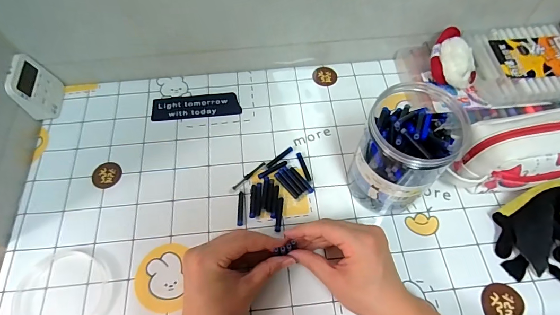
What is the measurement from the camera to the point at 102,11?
1.555 ft

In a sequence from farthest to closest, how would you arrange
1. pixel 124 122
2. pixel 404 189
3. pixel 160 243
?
pixel 124 122
pixel 160 243
pixel 404 189

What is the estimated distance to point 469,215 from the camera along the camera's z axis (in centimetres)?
45.6

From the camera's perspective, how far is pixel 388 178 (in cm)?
37.3

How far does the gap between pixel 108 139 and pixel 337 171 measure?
1.128ft

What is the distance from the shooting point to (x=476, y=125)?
0.43 meters

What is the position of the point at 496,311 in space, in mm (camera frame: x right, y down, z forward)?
(254, 180, 402)

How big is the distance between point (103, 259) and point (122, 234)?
0.115 ft

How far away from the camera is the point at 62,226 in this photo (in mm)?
448

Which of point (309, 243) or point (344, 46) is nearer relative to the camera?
point (309, 243)

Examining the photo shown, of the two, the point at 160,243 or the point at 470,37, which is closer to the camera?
the point at 160,243

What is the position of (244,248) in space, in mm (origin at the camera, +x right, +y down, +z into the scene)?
(-38, 96, 360)

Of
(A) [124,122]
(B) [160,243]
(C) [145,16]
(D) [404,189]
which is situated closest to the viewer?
(D) [404,189]

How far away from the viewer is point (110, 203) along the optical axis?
46.5 centimetres

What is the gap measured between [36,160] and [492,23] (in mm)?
729

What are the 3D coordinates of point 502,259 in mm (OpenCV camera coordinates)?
(276, 126, 427)

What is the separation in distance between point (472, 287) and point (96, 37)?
0.61 m

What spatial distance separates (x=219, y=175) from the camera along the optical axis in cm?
48.4

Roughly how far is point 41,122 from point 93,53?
13.5 centimetres

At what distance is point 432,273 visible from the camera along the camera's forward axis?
41.9cm

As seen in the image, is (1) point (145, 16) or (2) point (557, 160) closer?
(2) point (557, 160)

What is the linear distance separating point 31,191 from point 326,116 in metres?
0.43

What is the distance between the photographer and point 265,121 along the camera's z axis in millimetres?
532
